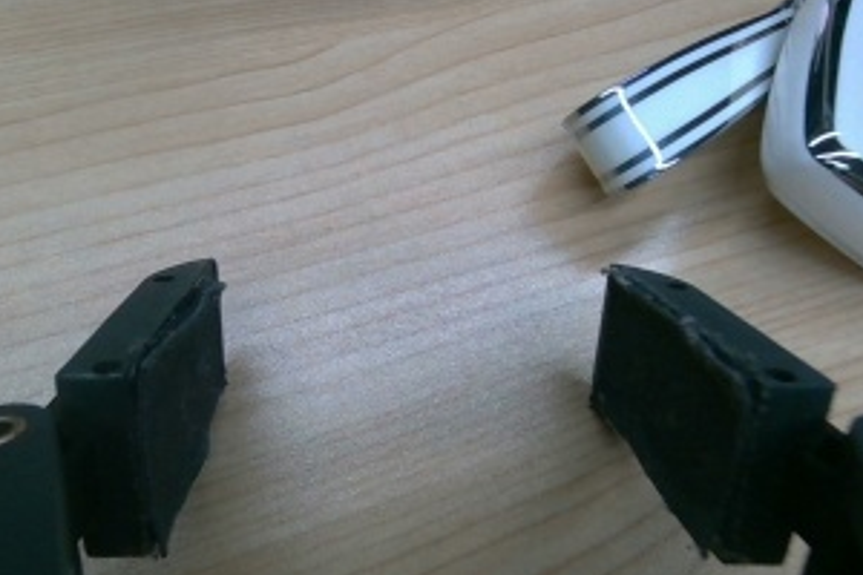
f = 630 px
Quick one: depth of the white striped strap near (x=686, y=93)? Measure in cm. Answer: The white striped strap near (x=686, y=93) sits about 11.3 cm away.
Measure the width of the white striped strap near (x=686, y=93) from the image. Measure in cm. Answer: Roughly 1.7 cm.
